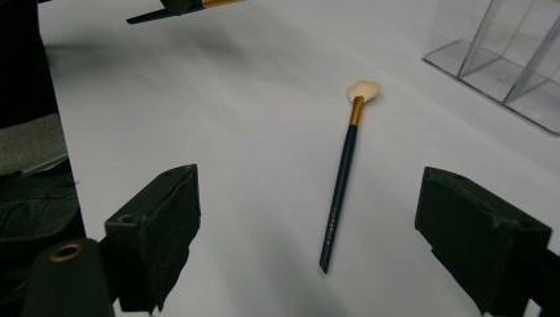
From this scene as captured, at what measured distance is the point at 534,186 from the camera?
17.4 centimetres

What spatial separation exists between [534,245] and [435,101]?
19.4 centimetres

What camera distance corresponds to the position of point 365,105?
23.5 centimetres

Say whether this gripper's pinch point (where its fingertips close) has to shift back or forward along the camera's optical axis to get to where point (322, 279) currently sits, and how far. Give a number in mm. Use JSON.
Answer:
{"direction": "forward", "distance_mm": 39}

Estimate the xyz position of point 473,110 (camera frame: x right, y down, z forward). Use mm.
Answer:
(149, -37, 219)

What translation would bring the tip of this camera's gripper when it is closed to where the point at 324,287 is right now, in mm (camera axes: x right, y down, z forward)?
(14, 60, 36)

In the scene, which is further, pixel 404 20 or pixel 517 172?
pixel 404 20

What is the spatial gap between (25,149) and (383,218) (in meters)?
1.55

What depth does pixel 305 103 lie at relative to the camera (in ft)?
0.80

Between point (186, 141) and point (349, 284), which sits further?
point (186, 141)

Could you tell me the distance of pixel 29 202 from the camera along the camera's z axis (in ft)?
0.98

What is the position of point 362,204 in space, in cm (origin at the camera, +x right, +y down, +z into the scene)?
(5.1, 2.8, 17.7)

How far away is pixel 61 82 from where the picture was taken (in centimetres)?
30.6

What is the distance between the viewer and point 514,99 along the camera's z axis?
0.21m

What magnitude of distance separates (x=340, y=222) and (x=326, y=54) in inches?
7.26

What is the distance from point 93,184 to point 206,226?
0.330 feet

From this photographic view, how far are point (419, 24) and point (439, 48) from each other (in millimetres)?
80

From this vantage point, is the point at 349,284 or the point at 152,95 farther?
the point at 152,95

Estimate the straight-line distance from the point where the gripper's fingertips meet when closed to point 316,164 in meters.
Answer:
0.09

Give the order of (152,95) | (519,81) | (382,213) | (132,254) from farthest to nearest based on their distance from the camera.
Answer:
(152,95) > (519,81) > (382,213) > (132,254)

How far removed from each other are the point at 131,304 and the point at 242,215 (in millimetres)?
115

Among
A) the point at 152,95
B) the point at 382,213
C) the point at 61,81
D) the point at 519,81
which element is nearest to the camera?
the point at 382,213

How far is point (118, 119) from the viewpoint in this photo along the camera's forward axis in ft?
0.84

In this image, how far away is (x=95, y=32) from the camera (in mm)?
375

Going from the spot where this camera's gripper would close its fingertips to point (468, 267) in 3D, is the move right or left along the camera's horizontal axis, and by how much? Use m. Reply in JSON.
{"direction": "right", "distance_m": 0.040}

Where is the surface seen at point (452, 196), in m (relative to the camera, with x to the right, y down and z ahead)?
(0.048, 0.011, 0.080)

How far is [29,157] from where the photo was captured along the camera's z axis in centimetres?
117.8
